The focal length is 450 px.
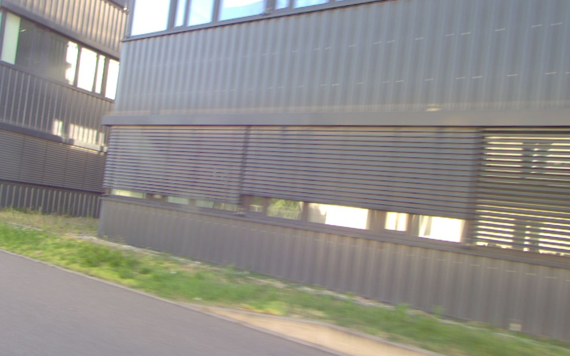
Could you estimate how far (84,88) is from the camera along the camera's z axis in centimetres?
1839

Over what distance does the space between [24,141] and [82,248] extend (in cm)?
786

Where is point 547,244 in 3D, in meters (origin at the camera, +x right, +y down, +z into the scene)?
(3.23, 0.81, 5.82)

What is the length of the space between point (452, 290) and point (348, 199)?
1891mm

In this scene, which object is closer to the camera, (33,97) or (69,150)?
(33,97)

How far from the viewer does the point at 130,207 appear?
9.45m

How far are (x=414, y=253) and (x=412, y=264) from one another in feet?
0.49

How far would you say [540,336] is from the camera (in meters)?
5.68

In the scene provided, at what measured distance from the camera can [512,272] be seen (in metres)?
5.94

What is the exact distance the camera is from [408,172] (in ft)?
21.6

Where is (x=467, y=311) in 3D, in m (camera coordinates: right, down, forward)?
(2.40, 1.71, 6.07)

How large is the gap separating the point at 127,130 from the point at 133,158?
686 mm

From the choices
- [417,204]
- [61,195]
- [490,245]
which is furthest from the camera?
[61,195]

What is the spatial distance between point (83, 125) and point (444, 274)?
14.0 m

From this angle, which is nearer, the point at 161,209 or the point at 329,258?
the point at 329,258

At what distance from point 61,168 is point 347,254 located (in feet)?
40.0

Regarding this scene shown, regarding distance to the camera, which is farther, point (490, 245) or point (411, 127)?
point (411, 127)

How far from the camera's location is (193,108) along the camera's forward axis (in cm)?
888

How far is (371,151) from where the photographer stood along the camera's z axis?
6.87 meters

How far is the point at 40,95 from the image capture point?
14501 mm

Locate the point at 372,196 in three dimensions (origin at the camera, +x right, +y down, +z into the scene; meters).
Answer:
(1.29, 0.27, 6.82)

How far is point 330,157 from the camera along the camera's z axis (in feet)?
23.6

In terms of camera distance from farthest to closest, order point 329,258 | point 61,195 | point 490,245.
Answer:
point 61,195, point 329,258, point 490,245
